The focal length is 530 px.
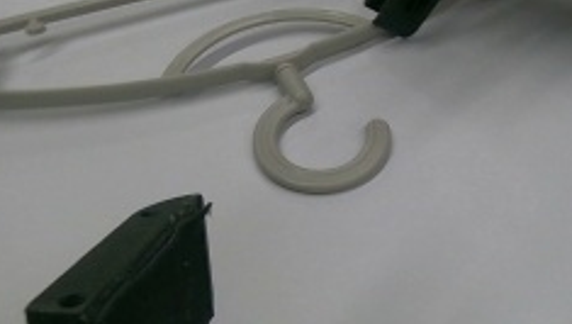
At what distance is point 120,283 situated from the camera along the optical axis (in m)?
0.073

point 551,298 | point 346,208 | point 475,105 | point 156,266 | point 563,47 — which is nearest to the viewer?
point 156,266

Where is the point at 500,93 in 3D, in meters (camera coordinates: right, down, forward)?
(0.112, -0.036, 0.266)

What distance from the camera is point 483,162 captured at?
0.771ft

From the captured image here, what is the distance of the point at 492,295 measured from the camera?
189 mm

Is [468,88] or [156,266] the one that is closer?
[156,266]

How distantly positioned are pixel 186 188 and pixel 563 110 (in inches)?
7.41

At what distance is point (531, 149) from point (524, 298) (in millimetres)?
81

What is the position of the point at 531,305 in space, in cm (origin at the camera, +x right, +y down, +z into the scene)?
(9.2, 5.4, 18.4)

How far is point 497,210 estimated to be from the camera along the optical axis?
216mm

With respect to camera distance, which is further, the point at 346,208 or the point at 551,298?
the point at 346,208

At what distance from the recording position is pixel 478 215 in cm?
21.5

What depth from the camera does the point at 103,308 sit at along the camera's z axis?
0.068 metres

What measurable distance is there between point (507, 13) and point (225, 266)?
231 millimetres

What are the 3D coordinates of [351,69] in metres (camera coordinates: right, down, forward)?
(0.037, -0.051, 0.292)

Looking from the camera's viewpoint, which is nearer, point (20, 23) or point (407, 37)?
point (407, 37)

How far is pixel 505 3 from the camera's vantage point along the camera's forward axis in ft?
1.056

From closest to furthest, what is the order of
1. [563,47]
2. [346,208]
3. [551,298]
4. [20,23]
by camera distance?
[551,298], [346,208], [563,47], [20,23]

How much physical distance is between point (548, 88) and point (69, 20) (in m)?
0.287

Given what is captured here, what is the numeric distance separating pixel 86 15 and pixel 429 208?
25.2cm

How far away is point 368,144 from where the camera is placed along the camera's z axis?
24.8 cm

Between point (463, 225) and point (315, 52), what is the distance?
13.4 centimetres

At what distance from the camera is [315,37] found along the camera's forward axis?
31.6cm
